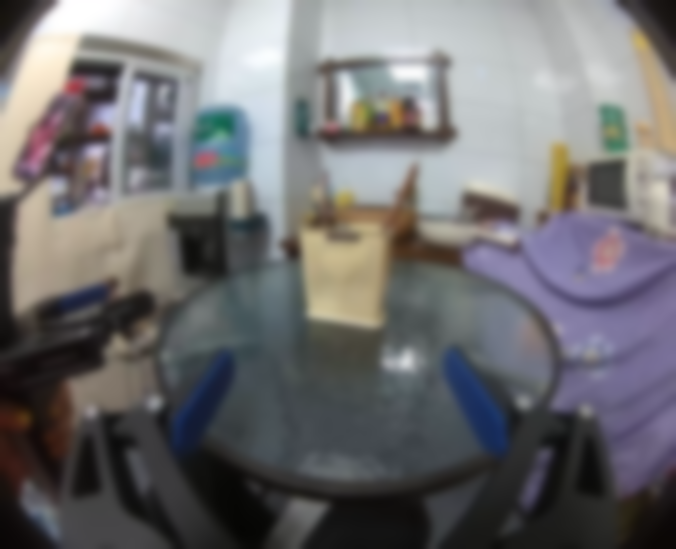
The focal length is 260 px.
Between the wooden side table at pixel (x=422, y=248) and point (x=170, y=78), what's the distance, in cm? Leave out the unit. 153.7
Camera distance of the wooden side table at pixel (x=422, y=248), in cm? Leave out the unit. 99.5
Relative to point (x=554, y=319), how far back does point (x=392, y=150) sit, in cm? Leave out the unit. 74.9
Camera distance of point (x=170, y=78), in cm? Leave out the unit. 86.1
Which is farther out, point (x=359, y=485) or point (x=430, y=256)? point (x=430, y=256)
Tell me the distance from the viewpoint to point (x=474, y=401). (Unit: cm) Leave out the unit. 7.8
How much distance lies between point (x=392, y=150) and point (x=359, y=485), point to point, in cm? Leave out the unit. 145.8
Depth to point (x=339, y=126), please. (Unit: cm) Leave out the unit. 128.4
